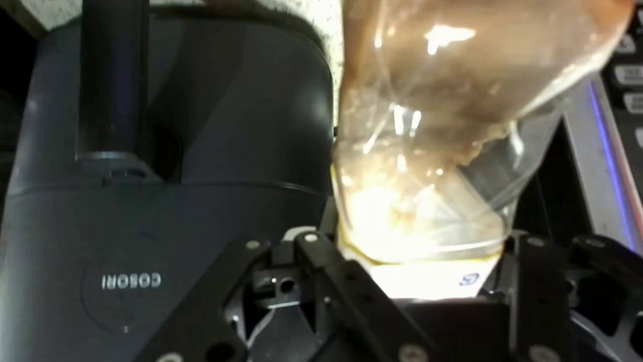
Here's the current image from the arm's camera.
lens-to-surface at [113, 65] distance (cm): 20.5
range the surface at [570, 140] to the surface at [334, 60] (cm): 25.4
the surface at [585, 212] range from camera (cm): 15.6
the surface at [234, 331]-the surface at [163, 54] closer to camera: surface at [234, 331]
